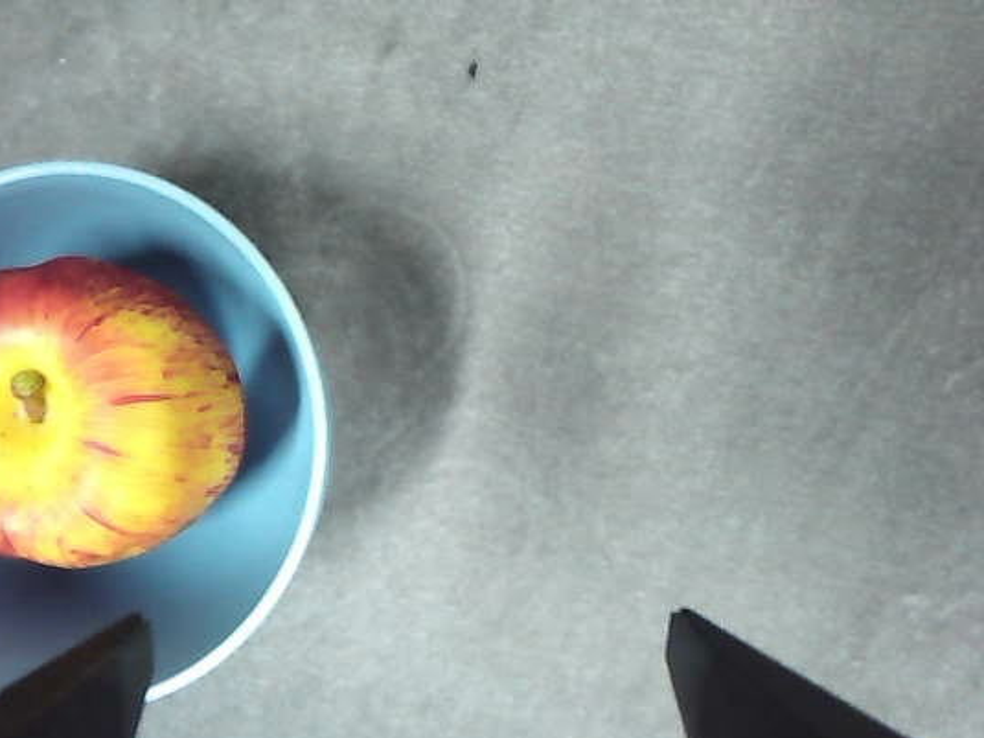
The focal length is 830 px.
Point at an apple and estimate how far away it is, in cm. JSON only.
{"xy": [67, 411], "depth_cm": 17.6}
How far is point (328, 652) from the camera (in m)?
0.232
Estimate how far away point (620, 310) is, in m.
0.219
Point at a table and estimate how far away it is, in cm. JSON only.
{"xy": [635, 332], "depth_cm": 21.9}
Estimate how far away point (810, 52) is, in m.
0.211
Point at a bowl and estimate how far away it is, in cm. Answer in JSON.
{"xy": [232, 573], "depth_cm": 20.8}
